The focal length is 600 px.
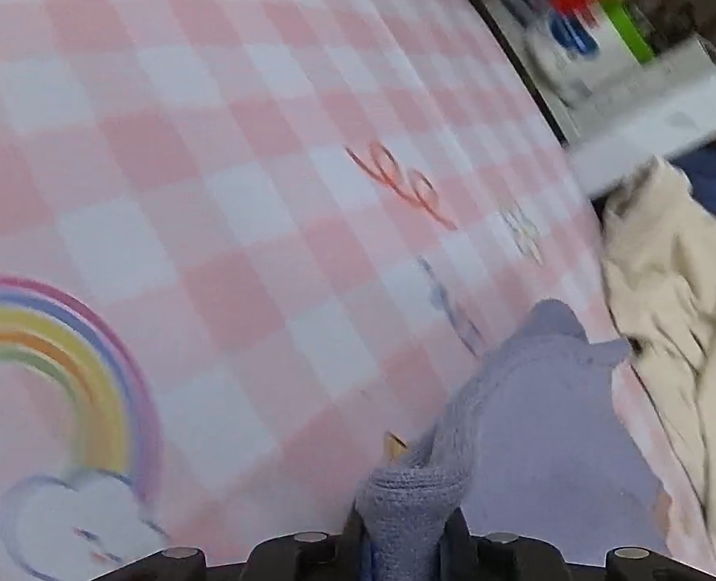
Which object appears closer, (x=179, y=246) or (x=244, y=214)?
(x=179, y=246)

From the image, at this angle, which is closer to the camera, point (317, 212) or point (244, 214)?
point (244, 214)

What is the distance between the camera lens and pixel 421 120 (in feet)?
0.97

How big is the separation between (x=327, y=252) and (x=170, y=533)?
0.11 metres

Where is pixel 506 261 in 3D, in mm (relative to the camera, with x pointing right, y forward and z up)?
(74, 297, 15)

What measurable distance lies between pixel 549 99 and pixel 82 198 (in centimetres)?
47.0

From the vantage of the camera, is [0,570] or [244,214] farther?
[244,214]

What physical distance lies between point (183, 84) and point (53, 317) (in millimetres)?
95

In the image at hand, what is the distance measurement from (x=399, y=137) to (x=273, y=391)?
0.15 meters

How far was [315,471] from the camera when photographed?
161 millimetres

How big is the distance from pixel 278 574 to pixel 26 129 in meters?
0.13

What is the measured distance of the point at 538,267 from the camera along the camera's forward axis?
0.32 m

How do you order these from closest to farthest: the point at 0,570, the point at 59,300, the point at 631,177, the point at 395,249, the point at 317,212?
the point at 0,570 → the point at 59,300 → the point at 317,212 → the point at 395,249 → the point at 631,177

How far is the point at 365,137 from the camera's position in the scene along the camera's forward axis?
0.822 ft

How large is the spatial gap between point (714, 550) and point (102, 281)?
470mm

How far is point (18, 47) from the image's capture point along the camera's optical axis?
14.4 centimetres

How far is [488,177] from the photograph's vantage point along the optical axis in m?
0.33

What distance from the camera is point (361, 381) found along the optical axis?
0.19m

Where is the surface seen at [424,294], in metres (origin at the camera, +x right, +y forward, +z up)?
(0.026, 0.232, -0.001)

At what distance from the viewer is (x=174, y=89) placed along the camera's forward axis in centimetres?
18.2

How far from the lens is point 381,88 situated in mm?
279

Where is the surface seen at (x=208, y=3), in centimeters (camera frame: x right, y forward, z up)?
(-5.9, 21.2, 11.3)

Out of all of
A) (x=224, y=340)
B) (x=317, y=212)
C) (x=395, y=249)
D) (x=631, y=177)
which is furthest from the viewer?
(x=631, y=177)
